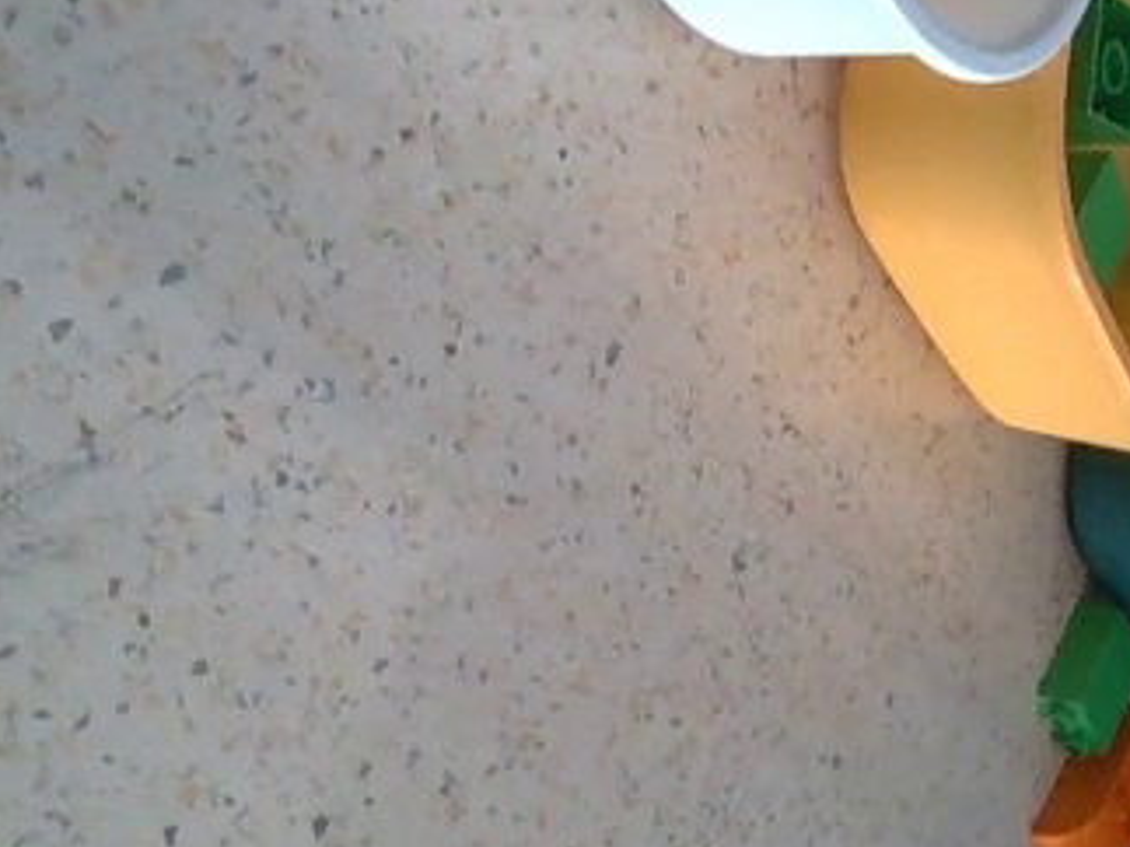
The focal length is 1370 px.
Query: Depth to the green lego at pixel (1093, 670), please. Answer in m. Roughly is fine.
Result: I'd estimate 0.43 m.
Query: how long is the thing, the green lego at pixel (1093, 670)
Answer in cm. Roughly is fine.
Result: Estimated 5 cm.
